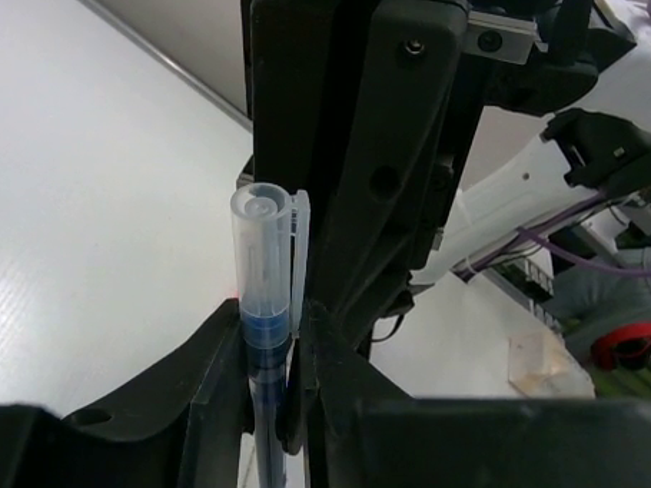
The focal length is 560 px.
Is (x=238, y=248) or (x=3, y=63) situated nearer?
(x=238, y=248)

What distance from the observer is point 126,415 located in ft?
0.24

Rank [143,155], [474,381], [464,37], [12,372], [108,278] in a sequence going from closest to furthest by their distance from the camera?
1. [464,37]
2. [12,372]
3. [108,278]
4. [143,155]
5. [474,381]

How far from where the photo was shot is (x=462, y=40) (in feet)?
0.45

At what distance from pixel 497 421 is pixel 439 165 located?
152mm

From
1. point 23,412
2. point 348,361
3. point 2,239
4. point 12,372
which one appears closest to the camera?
point 23,412

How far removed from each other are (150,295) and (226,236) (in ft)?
0.47

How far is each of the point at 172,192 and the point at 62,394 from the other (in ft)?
0.90

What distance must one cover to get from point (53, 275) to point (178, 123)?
0.29m

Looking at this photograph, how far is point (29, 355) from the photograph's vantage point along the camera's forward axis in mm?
464

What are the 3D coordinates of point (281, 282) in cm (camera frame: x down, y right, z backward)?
(0.8, -0.9, -11.8)

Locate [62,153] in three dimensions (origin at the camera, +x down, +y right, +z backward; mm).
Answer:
(-97, -283, -584)

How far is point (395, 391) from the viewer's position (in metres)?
0.09

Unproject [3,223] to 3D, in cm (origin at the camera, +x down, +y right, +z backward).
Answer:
(-1.9, -30.0, -50.3)

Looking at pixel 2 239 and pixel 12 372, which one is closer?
pixel 12 372

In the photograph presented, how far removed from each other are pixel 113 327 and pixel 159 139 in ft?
0.87

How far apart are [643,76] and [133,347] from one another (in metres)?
0.46

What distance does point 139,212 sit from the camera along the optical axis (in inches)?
24.19

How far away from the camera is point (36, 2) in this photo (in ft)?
2.18

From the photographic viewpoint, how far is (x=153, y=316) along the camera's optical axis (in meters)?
0.56

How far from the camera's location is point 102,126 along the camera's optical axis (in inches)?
25.13

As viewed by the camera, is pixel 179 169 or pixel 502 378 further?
pixel 502 378

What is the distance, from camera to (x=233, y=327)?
12.0 centimetres
